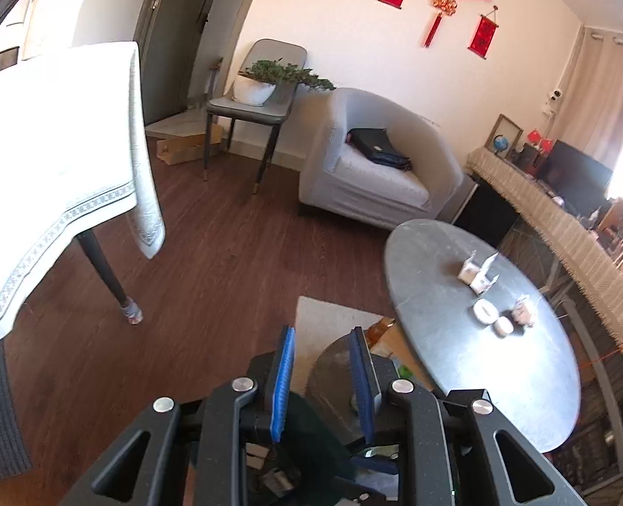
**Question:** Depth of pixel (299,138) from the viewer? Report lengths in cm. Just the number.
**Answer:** 165

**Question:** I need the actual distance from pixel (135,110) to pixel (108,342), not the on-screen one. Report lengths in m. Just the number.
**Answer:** 0.64

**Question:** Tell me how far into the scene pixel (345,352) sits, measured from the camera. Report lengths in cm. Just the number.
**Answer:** 68

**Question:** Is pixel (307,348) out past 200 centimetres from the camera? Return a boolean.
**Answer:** false

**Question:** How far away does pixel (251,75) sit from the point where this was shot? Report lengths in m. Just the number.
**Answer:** 1.10

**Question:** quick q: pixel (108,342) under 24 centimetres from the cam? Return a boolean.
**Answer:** false

